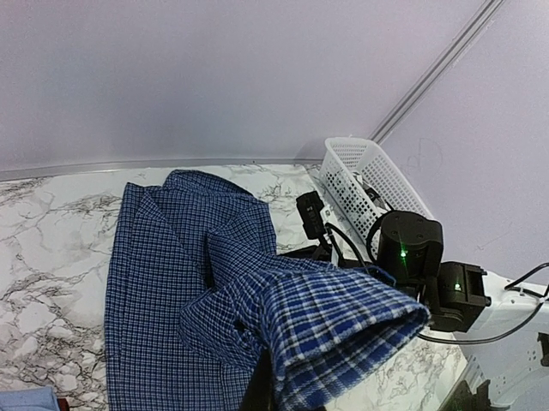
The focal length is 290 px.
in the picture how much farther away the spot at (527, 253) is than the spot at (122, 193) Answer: approx. 8.7 centimetres
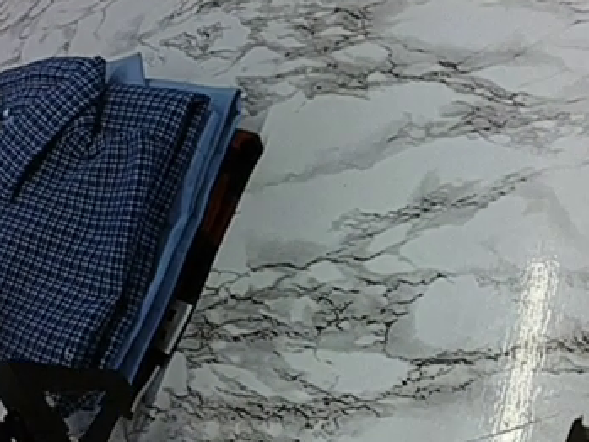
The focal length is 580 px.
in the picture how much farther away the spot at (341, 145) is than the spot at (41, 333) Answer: approx. 8.2 centimetres
